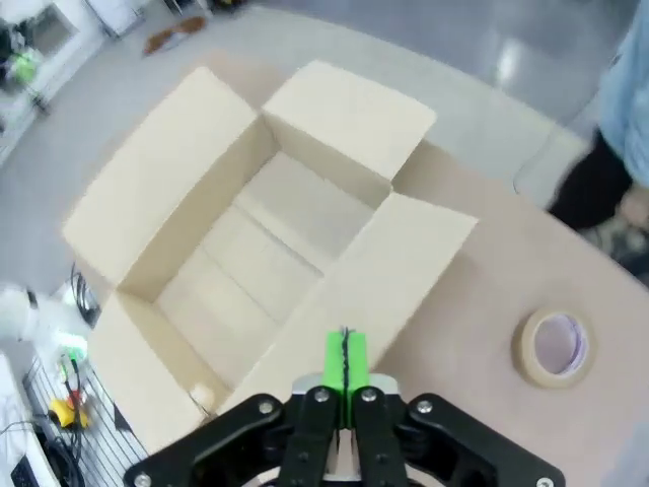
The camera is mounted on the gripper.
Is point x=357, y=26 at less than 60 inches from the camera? No.
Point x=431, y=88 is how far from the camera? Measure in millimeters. Estimated at 1588 millimeters.
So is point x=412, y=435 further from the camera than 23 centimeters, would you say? No.
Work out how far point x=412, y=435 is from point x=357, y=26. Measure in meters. Just about 2.300 meters.
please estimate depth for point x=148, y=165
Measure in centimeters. Maybe 51.1 centimeters.
